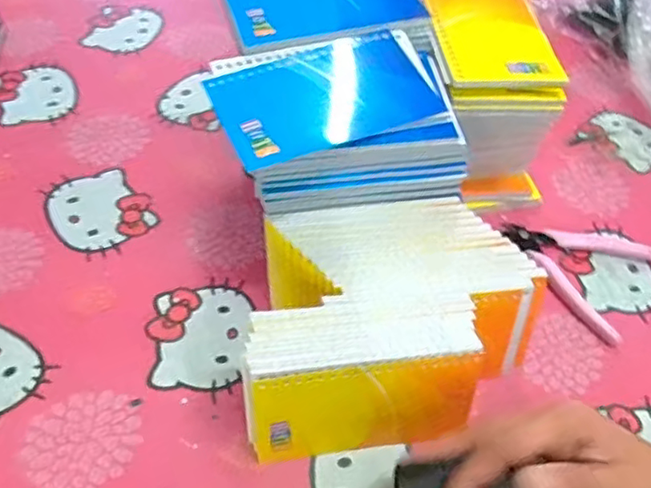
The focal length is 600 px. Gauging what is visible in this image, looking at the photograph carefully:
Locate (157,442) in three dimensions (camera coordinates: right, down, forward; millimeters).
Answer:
(-103, 122, 376)

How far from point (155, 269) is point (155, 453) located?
0.136m

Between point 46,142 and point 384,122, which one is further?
point 46,142

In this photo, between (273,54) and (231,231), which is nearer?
(273,54)

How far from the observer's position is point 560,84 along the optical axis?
15.84 inches

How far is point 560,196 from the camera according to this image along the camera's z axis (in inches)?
20.36

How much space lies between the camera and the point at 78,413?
1.253 ft

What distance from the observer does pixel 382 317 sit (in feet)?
1.141

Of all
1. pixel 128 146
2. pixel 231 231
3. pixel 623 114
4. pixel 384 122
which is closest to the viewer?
pixel 384 122

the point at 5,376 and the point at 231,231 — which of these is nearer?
the point at 5,376

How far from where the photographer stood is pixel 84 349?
409 mm

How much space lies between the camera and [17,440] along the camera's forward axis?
0.370m

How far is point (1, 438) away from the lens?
371 mm

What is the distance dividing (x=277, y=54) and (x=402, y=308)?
7.07 inches

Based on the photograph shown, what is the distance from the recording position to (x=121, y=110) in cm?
54.9

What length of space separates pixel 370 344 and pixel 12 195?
1.055 ft

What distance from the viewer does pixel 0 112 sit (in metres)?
0.536

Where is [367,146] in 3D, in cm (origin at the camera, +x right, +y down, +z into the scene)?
(2.5, -5.9, 35.8)

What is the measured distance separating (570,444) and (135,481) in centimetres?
24.5

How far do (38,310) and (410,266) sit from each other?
0.259 meters

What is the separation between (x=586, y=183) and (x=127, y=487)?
17.21 inches

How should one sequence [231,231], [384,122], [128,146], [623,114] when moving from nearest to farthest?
1. [384,122]
2. [231,231]
3. [128,146]
4. [623,114]

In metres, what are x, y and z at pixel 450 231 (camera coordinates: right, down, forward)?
(0.082, -0.008, 0.389)
